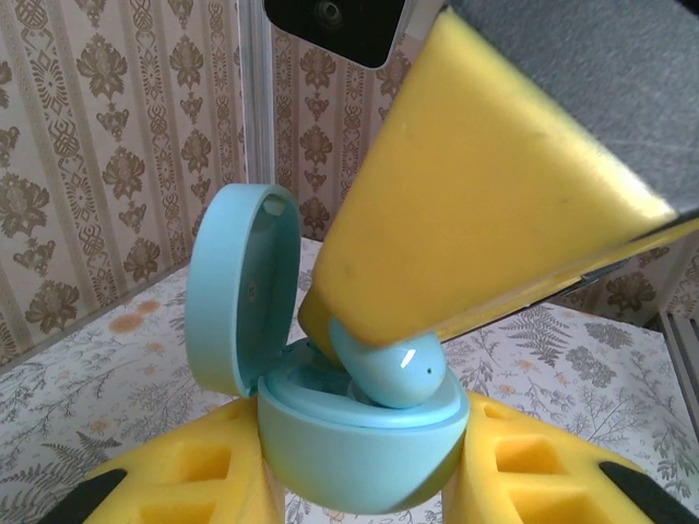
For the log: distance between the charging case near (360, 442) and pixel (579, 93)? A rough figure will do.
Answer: approximately 5cm
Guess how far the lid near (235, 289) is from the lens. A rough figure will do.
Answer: approximately 6cm
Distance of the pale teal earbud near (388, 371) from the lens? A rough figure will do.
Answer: approximately 6cm
